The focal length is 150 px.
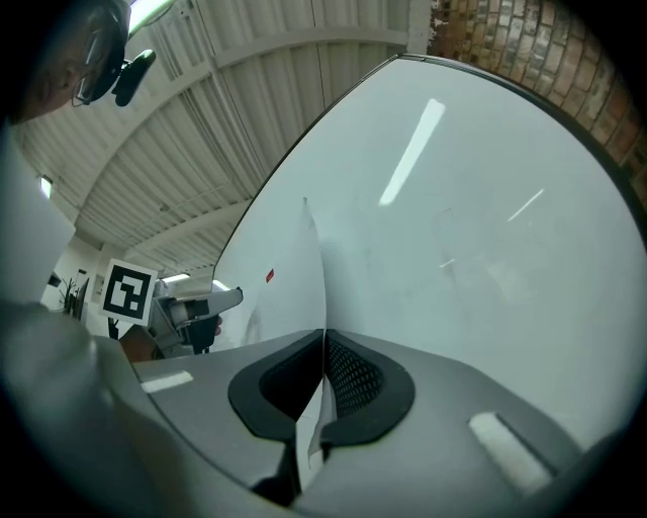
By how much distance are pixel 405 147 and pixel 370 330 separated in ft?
0.582

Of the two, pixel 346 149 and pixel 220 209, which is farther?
pixel 220 209

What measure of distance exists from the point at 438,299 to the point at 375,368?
65 millimetres

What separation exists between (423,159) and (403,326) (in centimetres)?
14.3

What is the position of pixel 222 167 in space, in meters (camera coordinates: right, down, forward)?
(-1.227, -1.093, 1.501)

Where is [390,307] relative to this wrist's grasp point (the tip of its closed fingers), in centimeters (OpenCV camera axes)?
(5.9, -1.4, 0.4)

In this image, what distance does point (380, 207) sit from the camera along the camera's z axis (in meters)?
0.134

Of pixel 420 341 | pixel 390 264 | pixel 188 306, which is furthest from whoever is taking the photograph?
pixel 188 306

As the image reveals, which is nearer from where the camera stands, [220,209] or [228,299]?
[228,299]

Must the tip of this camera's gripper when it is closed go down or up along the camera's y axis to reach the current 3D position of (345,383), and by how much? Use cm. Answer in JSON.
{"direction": "down", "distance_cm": 2.4}

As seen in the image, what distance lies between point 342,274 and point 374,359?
0.092 m

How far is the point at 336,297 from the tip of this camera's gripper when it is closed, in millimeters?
49

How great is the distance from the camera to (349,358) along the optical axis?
0.246ft

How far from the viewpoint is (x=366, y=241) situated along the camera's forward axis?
0.138 metres

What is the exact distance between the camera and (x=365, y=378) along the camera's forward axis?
0.204 ft

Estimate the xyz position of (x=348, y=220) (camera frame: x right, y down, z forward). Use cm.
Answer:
(2.6, -4.0, 15.9)

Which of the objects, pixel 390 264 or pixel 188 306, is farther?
pixel 188 306

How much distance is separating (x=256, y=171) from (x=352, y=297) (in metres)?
2.050

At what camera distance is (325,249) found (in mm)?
175

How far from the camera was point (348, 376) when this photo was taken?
7.5 cm

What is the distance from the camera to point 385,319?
0.364 ft

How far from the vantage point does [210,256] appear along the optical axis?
2.942m

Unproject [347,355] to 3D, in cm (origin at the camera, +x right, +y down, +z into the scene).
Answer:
(1.3, 5.5, 7.6)

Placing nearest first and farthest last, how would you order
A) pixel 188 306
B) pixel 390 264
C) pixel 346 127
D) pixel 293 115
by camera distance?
1. pixel 390 264
2. pixel 188 306
3. pixel 346 127
4. pixel 293 115

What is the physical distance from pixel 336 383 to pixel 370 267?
3.70 inches

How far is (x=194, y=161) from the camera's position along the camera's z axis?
1331mm

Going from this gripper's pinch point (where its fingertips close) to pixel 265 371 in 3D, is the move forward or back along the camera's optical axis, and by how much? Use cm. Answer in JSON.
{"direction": "back", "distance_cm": 5.1}
